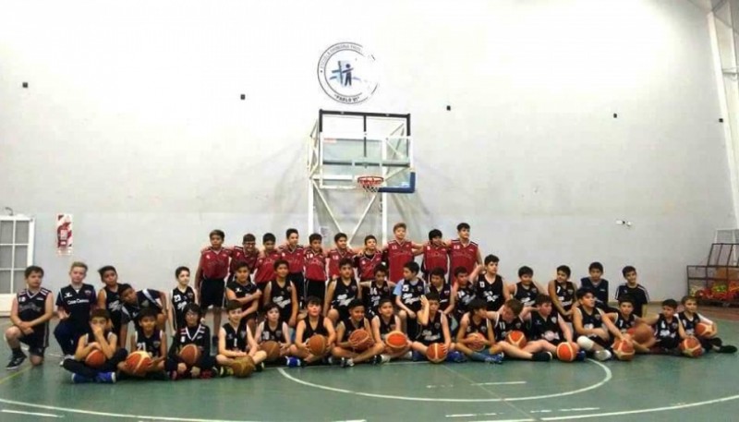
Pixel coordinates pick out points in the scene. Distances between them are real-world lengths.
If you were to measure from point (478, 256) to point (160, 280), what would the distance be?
5.64 m

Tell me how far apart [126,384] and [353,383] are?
1.95m

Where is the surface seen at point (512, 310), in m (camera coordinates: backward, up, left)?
(-6.32, -1.09, -1.56)

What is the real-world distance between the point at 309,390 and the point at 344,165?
18.1 feet

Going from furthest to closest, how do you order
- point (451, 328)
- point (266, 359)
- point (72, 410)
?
1. point (451, 328)
2. point (266, 359)
3. point (72, 410)

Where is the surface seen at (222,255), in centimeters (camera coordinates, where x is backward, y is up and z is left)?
(-732, -56, 186)

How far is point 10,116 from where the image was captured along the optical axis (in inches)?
389

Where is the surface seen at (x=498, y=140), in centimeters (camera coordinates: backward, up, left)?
(-1138, 138, -253)

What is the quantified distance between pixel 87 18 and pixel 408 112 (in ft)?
19.6

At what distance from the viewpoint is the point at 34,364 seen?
230 inches

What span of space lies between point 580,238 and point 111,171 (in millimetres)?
8921

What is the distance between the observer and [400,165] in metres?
9.29

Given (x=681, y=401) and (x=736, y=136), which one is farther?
(x=736, y=136)

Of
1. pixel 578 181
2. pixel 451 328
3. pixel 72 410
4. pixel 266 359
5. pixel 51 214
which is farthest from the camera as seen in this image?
pixel 578 181

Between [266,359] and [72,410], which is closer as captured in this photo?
[72,410]

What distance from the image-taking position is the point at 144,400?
14.5 feet

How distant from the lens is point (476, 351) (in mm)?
6156

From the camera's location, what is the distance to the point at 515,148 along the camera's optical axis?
11.4 m

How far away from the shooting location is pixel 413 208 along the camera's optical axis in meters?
10.9

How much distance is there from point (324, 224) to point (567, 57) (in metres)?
6.11

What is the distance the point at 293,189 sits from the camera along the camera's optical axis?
1062cm

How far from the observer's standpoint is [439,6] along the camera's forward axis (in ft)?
37.4

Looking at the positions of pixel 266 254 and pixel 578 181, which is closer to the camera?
pixel 266 254
